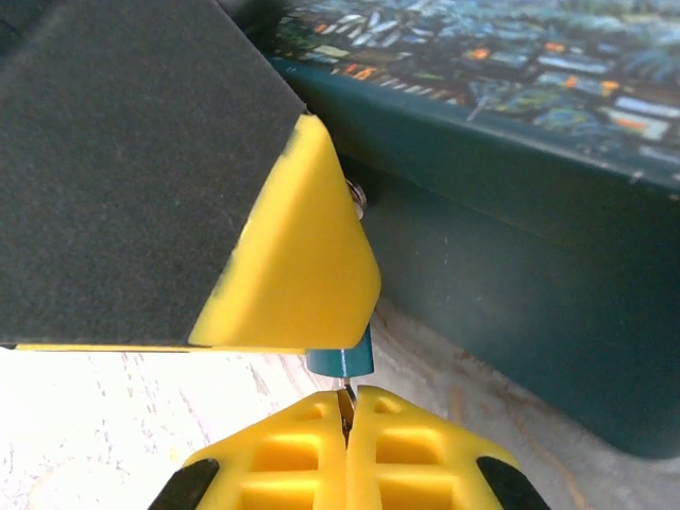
whats closer to the camera the surface at (346,460) or the surface at (571,441)
Reply in plain English. I'd say the surface at (346,460).
whats closer to the camera the surface at (660,478) or the surface at (513,173)
Reply in plain English. I'd say the surface at (513,173).
whats closer to the camera the surface at (117,417) or the surface at (426,445)
Reply in plain English. I'd say the surface at (426,445).
Tell me how far into the scene the surface at (343,68) sits, measured from the camera. Round it. Reply in plain English. The depth is 6 cm.
